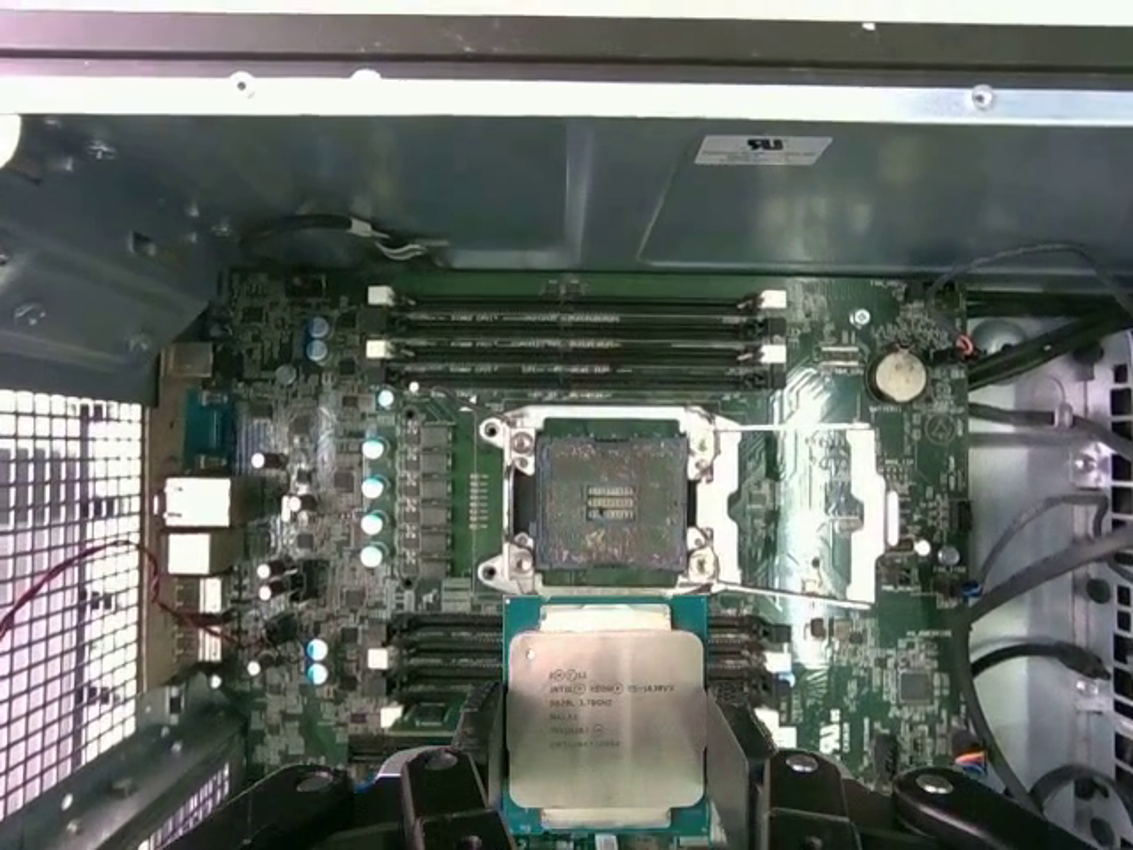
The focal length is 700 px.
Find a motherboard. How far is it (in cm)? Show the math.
Pixel: (470, 441)
Edges: (249, 524), (966, 529)
Apparent size = √((966 - 249)² + (529 - 524)²) = 717 px
Actual size ≈ 28.3 cm
Depth = focal length × actual size / apparent size = 700 × 28.3 / 717 = 27.6 cm
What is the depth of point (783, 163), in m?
0.176
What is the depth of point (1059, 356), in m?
0.288
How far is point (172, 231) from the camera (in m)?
0.204
